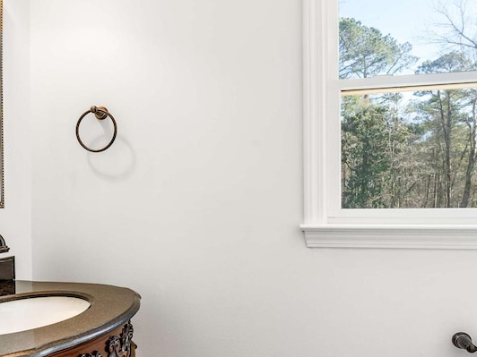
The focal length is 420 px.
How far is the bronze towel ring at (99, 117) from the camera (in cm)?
158.4
